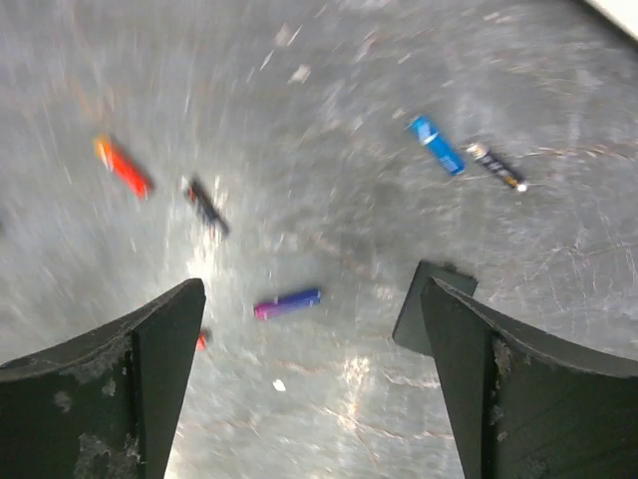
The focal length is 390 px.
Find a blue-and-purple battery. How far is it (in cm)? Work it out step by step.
Pixel: (306, 298)
Opposite edges: (255, 313), (320, 294)
Size in pixels = sqrt((320 - 255)**2 + (313 - 294)**2) = 68 px
Physical size ~ 4.4 cm
Depth = focal length * physical size / size in pixels = 390 * 4.4 / 68 = 25.2 cm
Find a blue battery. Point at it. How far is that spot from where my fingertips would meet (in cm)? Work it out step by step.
Where the fingertips would meet: pixel (311, 288), depth ~ 14.9 cm
Blue battery: pixel (422, 127), depth ~ 22.8 cm
Ahead = object depth - fingertip depth = 22.8 - 14.9 = 7.9 cm
Right of the fingertips ~ 6.4 cm
Down from the fingertips ~ -8.4 cm
Total distance = sqrt(ahead**2 + right**2 + down**2) = sqrt(7.9**2 + 6.4**2 + (-8.4)**2) = 13.2 cm
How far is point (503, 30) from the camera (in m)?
0.23
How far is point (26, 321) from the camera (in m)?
0.27
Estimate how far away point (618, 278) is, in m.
0.24
